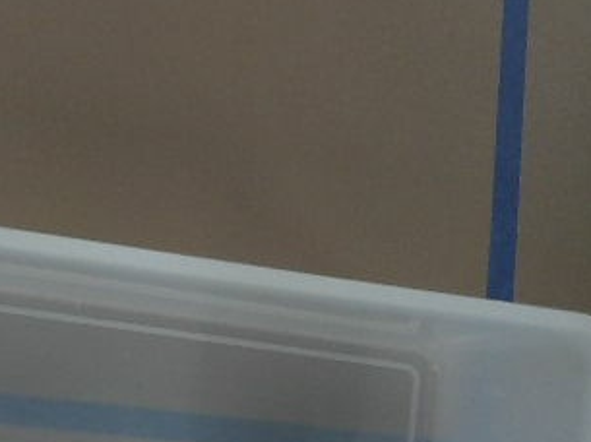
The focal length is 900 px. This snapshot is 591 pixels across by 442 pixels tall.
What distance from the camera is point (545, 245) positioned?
0.346 m

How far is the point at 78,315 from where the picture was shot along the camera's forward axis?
0.992ft

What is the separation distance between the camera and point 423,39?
1.136ft

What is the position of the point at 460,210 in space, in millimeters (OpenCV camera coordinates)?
(60, -4, 340)

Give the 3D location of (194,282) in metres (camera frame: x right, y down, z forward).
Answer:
(-0.025, 0.015, 0.221)

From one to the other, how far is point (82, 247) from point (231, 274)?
0.036 meters

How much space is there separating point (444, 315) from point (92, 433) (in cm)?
13.6

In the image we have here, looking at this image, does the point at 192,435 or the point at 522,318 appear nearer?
the point at 522,318

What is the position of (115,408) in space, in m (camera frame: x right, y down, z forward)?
(-0.061, 0.064, 0.302)

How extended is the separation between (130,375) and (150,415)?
1.5 centimetres

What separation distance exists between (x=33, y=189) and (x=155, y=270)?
115 mm

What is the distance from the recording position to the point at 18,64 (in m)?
0.310

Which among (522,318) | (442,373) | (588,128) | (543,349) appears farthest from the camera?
(588,128)

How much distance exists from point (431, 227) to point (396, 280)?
24mm

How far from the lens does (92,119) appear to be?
314mm

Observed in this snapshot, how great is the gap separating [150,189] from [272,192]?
44 mm

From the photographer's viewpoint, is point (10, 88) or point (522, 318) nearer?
point (522, 318)

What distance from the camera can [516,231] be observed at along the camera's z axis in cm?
34.4

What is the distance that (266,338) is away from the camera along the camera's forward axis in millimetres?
316

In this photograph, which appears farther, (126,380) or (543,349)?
(126,380)

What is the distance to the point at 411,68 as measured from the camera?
34.4cm

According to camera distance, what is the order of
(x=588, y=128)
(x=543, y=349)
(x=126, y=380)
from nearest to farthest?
1. (x=543, y=349)
2. (x=126, y=380)
3. (x=588, y=128)

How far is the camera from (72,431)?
0.977 feet
